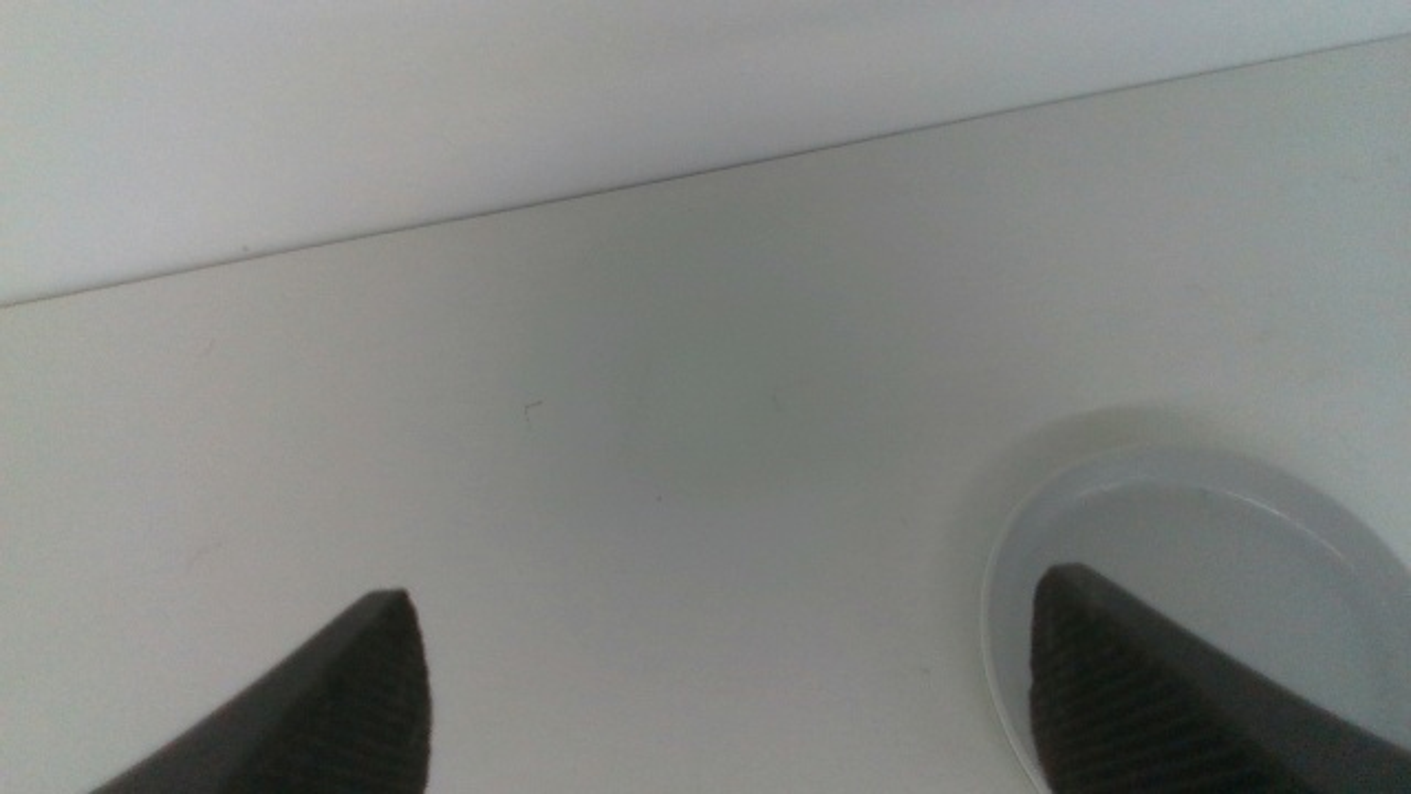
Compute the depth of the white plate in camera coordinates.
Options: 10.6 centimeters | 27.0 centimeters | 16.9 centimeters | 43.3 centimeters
43.3 centimeters
